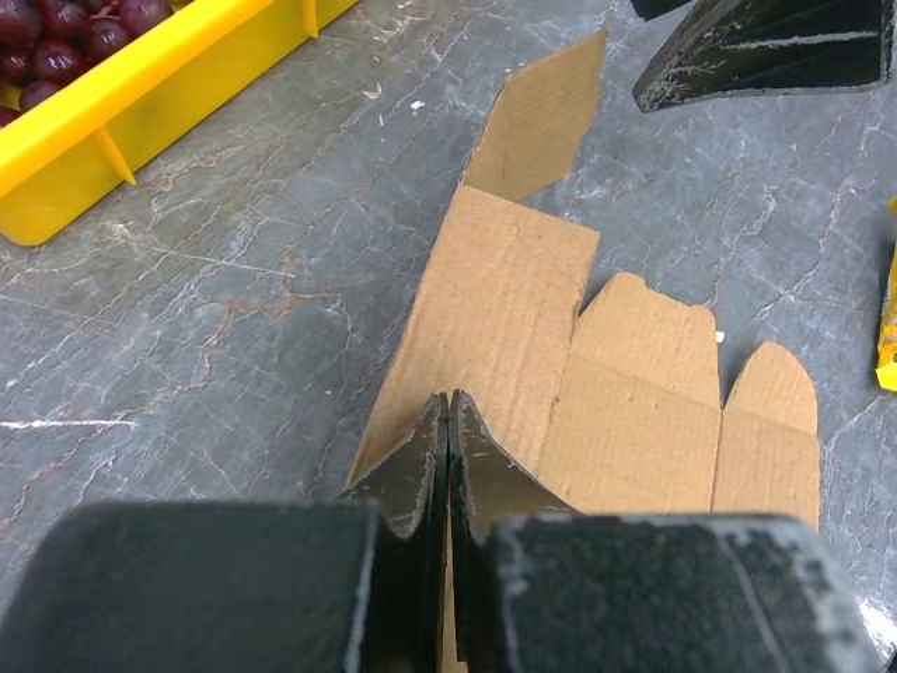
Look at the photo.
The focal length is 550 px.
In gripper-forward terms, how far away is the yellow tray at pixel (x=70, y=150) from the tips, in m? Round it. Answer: About 0.11 m along the axis.
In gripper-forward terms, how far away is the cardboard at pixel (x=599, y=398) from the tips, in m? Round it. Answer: About 0.06 m along the axis.
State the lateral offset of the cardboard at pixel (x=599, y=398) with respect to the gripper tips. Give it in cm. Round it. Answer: Best guess: 7 cm to the right.
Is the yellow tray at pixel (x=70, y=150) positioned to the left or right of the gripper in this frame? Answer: For the yellow tray at pixel (x=70, y=150), it's left.
